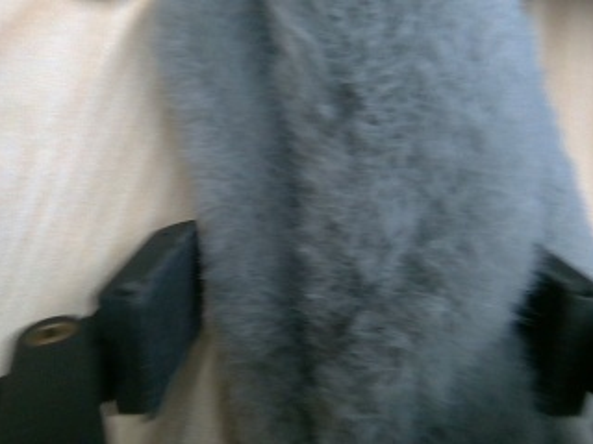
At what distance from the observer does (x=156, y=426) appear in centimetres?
8.8

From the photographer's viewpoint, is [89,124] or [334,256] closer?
[334,256]

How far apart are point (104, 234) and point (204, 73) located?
48mm

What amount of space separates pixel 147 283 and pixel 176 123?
0.187 ft

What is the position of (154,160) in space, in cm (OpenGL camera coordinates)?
(-4.0, 1.7, -11.3)

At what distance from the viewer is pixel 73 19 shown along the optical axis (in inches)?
4.59

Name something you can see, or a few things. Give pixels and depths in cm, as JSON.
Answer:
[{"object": "mitten", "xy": [367, 185], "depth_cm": 7.9}]

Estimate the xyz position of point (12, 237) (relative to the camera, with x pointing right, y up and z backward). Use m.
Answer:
(-0.068, -0.004, -0.095)

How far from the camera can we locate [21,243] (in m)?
0.096

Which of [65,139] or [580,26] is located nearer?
[65,139]

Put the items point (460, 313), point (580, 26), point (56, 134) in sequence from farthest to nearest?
point (580, 26) > point (56, 134) > point (460, 313)

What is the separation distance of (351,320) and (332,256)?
0.041ft

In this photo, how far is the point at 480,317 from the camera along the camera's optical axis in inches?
3.05

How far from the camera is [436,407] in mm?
74

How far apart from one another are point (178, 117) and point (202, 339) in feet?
0.168

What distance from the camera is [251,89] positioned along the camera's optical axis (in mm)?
93

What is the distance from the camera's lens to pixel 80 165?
0.106 meters

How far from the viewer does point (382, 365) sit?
0.238 ft
